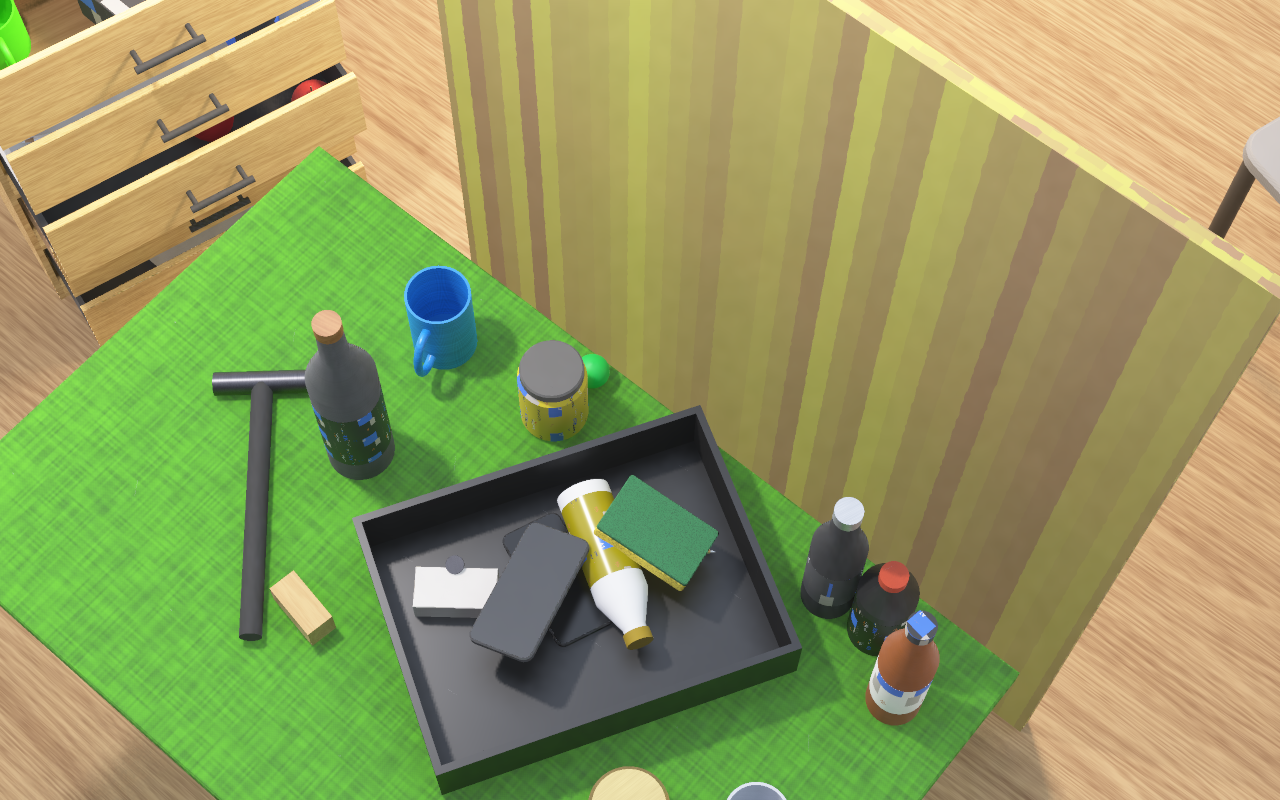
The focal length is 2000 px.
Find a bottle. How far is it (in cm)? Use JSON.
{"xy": [881, 605], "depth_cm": 205.7}
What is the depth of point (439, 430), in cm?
227.9
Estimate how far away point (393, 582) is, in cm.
219.5
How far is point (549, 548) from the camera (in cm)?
214.9
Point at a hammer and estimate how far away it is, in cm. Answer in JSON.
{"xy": [257, 480], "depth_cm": 222.2}
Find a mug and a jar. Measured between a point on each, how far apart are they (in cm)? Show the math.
Mug: pixel (437, 304), depth ≈ 231.9 cm
Jar: pixel (553, 390), depth ≈ 217.8 cm
Difference in the image plane ≈ 17.3 cm
Depth difference = 231.9 − 217.8 = 14.1 cm
Total distance = √(difference in the image plane² + depth difference²) = √(17.3² + 14.1²) = 22.3 cm
